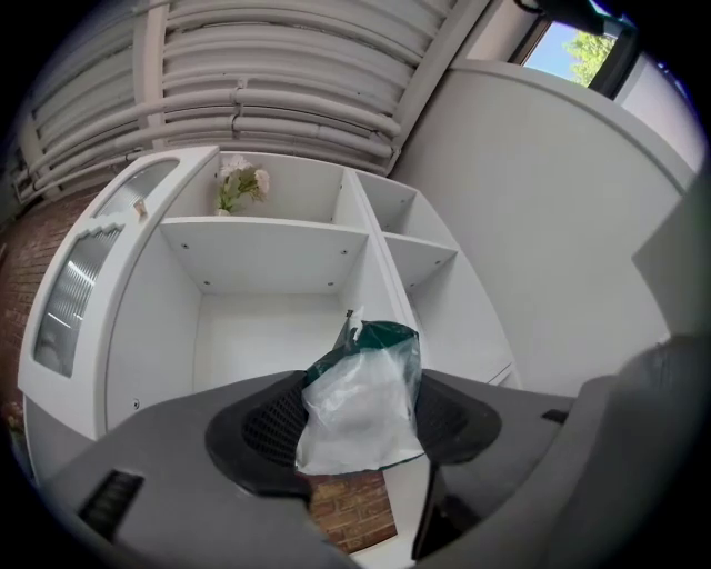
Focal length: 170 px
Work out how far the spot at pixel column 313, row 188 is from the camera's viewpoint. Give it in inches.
20.5in

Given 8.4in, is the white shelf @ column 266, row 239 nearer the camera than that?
no

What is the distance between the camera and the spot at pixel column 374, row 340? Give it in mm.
80mm

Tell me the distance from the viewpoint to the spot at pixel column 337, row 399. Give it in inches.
2.7in

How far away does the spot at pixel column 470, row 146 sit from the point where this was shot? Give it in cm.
64.8cm

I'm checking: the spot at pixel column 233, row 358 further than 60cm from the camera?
no

